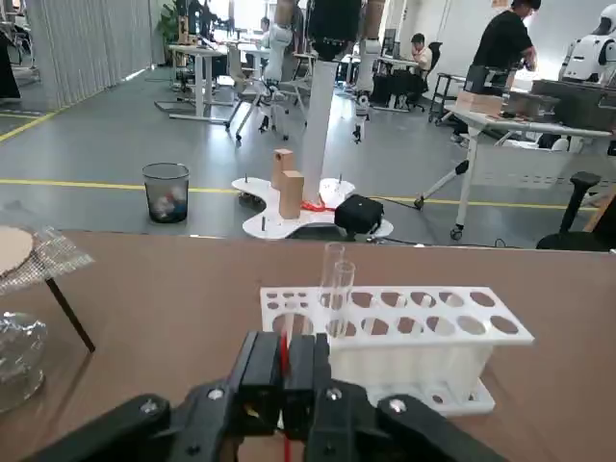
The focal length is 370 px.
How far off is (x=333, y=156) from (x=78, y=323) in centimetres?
343.2

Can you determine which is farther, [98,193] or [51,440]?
[98,193]

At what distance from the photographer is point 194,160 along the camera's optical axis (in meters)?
3.044

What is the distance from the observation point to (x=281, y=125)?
14.583 ft

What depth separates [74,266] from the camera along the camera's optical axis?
258 millimetres

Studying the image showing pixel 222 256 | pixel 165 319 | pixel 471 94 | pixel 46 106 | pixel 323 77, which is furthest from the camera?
pixel 46 106

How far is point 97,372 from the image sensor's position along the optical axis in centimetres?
33.3

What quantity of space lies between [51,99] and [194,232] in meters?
2.985

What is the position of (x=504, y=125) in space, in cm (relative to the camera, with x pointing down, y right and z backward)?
(-59.0, 104.6, -199.5)

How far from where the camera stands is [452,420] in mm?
337

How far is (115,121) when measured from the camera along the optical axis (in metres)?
3.743

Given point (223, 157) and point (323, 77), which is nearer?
point (323, 77)

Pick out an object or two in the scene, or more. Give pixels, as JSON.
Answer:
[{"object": "thin red rod", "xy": [284, 359]}]

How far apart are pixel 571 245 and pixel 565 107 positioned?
125.0 cm

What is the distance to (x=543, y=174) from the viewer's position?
2.409 metres

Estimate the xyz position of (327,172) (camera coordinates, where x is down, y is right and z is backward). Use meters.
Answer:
(-0.529, 0.142, -3.173)

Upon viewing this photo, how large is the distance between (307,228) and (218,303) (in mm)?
1803

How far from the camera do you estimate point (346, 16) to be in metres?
1.736
